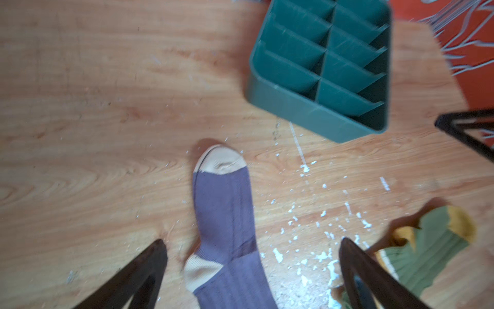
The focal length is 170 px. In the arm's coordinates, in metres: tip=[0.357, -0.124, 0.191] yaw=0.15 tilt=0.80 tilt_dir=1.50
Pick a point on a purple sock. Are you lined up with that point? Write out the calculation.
Purple sock: at (223, 272)
Spot straight below the gripper: (223, 224)
Offset right in the image ≈ 0.004 m
Offset up in the image ≈ -0.056 m
Image right, in the arm's axes = (cos(yaw), sin(yaw)) = (cos(0.15), sin(0.15)) = (0.989, 0.149)
Image up, in the arm's axes = (-sin(yaw), cos(yaw)) = (-0.149, 0.989)
Move = offset right · image right + offset up · image up = 0.004 · (0.989, 0.149) + (-0.056) · (-0.149, 0.989) = (0.012, -0.055) m
New position = tip + move = (0.357, -0.124) + (0.012, -0.055) = (0.369, -0.179) m
Distance to move = √(0.012² + (-0.055)²) = 0.056 m
Lined up (within 0.02 m)? 0.056 ≥ 0.02, so no
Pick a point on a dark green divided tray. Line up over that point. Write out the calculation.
Dark green divided tray: at (319, 60)
Spot straight below the gripper: (223, 224)
Offset right in the image ≈ 0.160 m
Offset up in the image ≈ 0.260 m
Image right, in the arm's axes = (cos(yaw), sin(yaw)) = (cos(0.15), sin(0.15)) = (0.989, 0.149)
Image up, in the arm's axes = (-sin(yaw), cos(yaw)) = (-0.149, 0.989)
Move = offset right · image right + offset up · image up = 0.160 · (0.989, 0.149) + 0.260 · (-0.149, 0.989) = (0.119, 0.281) m
New position = tip + move = (0.357, -0.124) + (0.119, 0.281) = (0.476, 0.157) m
Distance to move = √(0.119² + 0.281²) = 0.305 m
Lined up to begin with (within 0.02 m)? 0.305 ≥ 0.02, so no
